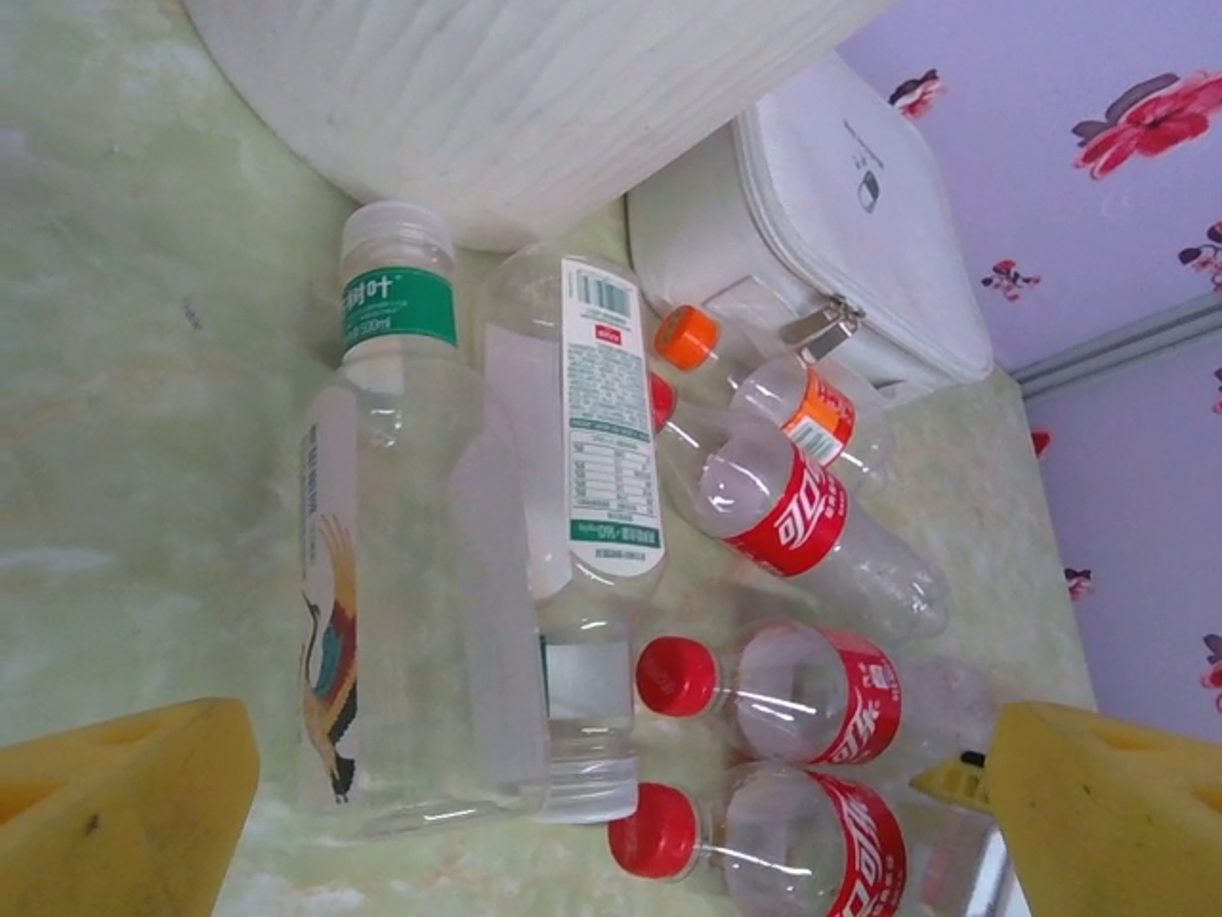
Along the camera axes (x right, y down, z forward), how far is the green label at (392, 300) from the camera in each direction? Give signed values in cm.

(-7.2, -5.2, 24.8)

